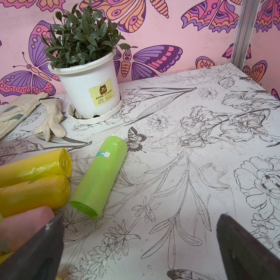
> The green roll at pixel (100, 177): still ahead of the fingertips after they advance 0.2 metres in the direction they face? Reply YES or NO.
NO
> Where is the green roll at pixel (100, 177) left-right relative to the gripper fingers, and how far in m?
left 0.067 metres
